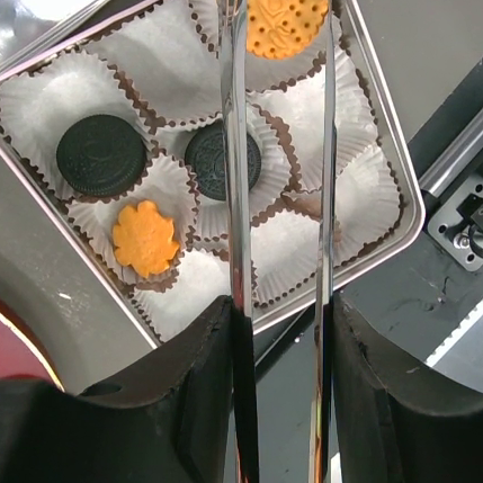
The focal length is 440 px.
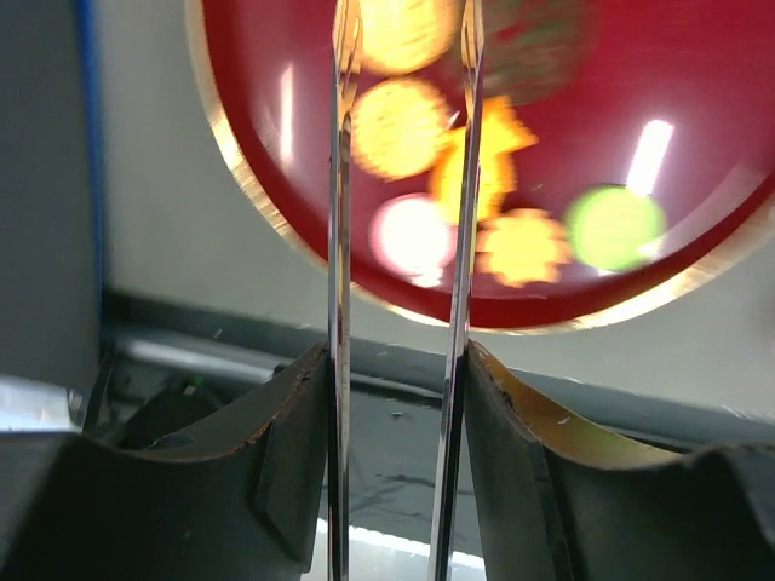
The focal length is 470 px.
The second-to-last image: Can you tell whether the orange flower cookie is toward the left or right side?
left

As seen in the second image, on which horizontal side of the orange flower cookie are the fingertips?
left

